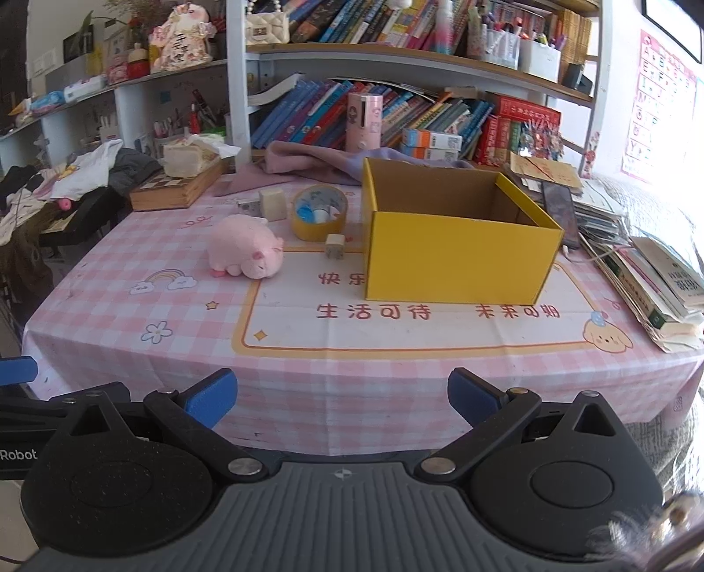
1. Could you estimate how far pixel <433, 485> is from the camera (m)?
0.051 m.
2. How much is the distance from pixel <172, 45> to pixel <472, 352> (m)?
0.896 m.
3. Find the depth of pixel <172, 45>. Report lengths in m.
0.551 m.
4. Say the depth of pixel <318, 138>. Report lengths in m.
0.802 m.
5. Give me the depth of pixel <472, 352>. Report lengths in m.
0.340 m.
